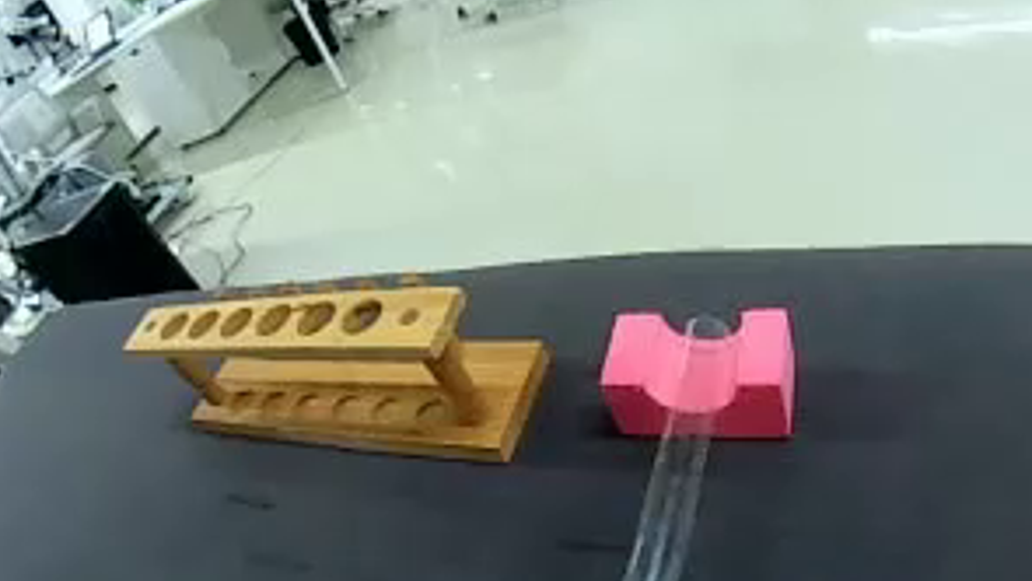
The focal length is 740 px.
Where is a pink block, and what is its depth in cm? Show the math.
Pixel: (746, 390)
Edges: (603, 372), (792, 372)
Size in the image = 792 − 603 = 189 px
Actual size ≈ 8.1 cm
Depth = focal length × actual size ÷ size in the image = 740 × 8.1 ÷ 189 = 31.7 cm
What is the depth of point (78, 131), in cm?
346.7
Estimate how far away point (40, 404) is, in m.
0.612
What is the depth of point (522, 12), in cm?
314.9
